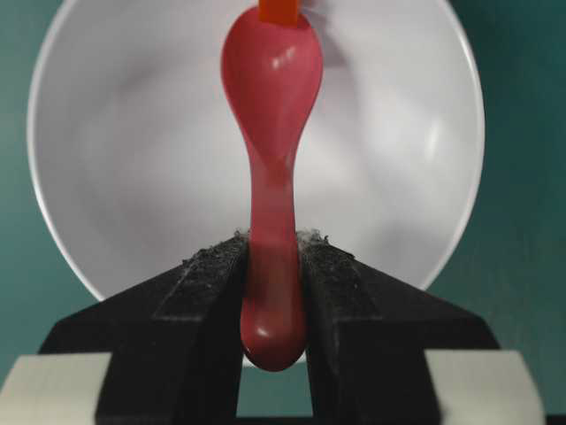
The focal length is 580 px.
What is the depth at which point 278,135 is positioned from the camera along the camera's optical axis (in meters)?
0.177

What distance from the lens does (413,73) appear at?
21.4 centimetres

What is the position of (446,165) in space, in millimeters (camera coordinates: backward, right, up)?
(-207, 60, 20)

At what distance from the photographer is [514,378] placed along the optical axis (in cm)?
7.4

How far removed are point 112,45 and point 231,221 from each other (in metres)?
0.089

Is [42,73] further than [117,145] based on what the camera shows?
No

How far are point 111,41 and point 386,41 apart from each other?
0.104 metres

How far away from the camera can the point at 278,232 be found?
157 mm

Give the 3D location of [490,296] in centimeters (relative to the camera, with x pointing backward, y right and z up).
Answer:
(-26.4, 9.7, -3.5)

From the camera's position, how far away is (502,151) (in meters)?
0.257

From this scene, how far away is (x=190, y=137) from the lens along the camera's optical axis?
0.259 metres

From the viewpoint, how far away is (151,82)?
24.4cm

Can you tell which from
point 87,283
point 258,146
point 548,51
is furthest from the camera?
point 548,51

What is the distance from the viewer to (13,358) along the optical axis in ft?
0.952

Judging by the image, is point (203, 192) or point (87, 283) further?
point (203, 192)

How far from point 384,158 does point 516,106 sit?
69 mm

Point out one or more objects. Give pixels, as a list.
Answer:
- spoon [272, 88]
- red block [280, 10]
